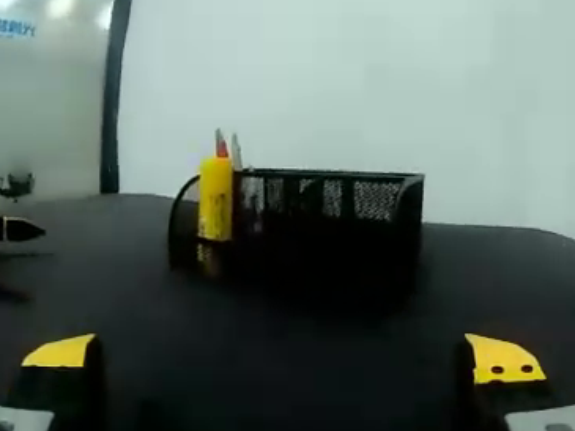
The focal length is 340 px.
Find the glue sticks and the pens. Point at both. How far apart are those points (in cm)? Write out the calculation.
Glue sticks: at (215, 209), depth ≈ 34.0 cm
Pens: at (222, 145), depth ≈ 37.4 cm
Difference across the image ≈ 7.1 cm
Depth difference = 37.4 - 34.0 = 3.4 cm
Straight-line distance = √(difference across the image² + depth difference²) = √(7.1² + 3.4²) = 7.9 cm
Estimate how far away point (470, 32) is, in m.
0.50
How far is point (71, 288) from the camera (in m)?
0.25
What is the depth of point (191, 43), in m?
0.85
